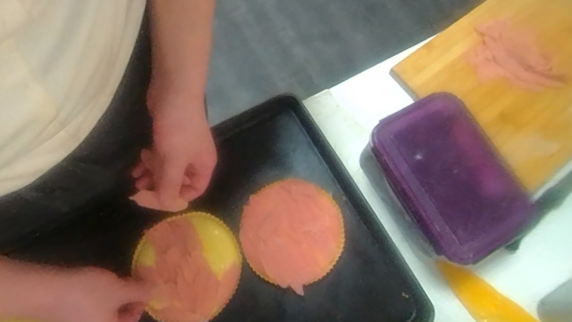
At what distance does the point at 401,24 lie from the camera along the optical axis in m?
1.658

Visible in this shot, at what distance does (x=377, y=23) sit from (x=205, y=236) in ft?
4.943

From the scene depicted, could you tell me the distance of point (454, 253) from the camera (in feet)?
1.419

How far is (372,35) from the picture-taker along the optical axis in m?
1.660

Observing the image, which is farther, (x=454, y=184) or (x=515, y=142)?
(x=515, y=142)

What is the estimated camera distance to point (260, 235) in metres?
0.506

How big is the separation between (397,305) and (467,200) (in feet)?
0.581

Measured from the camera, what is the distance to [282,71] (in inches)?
63.24

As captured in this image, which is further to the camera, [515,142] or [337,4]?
[337,4]

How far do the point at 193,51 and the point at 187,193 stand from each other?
17.6cm

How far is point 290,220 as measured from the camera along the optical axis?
20.37 inches

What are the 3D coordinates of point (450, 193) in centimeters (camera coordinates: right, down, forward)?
(21.0, 4.1, 45.5)

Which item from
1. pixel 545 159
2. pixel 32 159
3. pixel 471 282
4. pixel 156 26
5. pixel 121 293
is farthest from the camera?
pixel 545 159

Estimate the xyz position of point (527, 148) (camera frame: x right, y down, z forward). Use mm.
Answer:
(416, -21, 613)

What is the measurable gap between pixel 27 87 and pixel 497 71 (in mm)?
675

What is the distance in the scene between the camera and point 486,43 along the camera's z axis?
637 mm

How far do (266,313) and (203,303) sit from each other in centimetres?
10.4

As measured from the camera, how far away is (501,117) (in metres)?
0.625

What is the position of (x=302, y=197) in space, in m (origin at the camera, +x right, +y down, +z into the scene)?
(0.025, 0.053, 0.528)

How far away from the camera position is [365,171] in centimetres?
56.6

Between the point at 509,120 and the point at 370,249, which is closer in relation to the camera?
the point at 370,249

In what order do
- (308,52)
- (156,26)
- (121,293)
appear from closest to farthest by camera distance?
(156,26) < (121,293) < (308,52)

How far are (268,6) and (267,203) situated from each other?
4.798 ft
